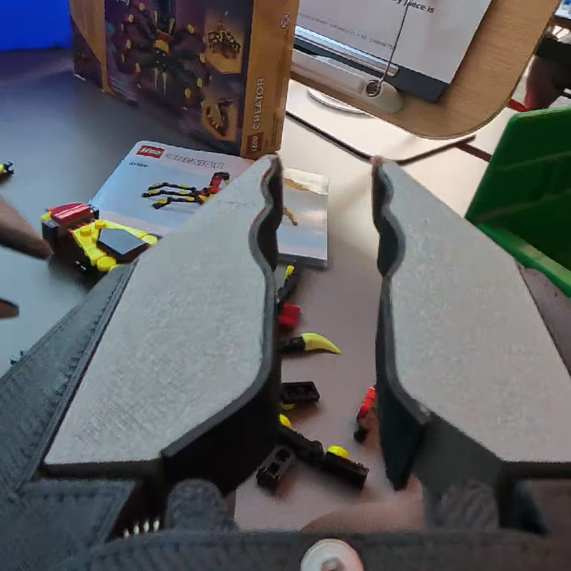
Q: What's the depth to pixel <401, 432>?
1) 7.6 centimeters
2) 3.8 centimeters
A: 1) 7.6 centimeters
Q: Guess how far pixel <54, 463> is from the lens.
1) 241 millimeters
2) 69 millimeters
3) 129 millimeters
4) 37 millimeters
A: 2) 69 millimeters
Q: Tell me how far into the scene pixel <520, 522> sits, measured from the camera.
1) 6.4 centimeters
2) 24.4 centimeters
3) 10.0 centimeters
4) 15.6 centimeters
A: 1) 6.4 centimeters
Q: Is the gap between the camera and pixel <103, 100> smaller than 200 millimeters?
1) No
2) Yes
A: 1) No
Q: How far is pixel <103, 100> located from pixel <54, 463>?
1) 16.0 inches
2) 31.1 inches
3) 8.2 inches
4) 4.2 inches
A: 1) 16.0 inches
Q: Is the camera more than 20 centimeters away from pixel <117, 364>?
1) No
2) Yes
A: 1) No
